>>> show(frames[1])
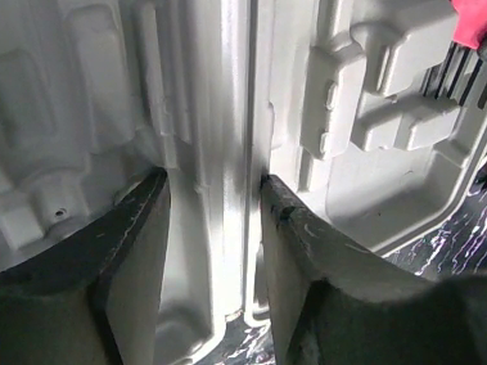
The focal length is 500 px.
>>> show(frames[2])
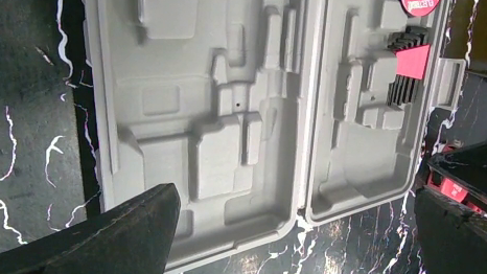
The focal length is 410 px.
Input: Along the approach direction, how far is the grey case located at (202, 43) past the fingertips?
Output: 3.9 in
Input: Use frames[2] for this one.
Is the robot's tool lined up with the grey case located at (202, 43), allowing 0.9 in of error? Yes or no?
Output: No
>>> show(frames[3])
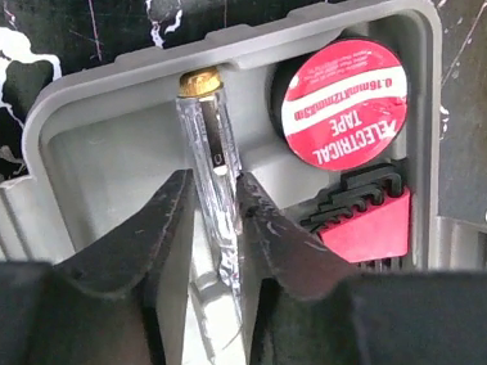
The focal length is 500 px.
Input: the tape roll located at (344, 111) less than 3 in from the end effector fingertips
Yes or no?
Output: Yes
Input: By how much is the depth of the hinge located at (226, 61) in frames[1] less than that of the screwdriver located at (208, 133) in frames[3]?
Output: 1.2 in
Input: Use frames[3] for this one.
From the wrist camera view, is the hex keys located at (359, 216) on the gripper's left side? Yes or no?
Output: No
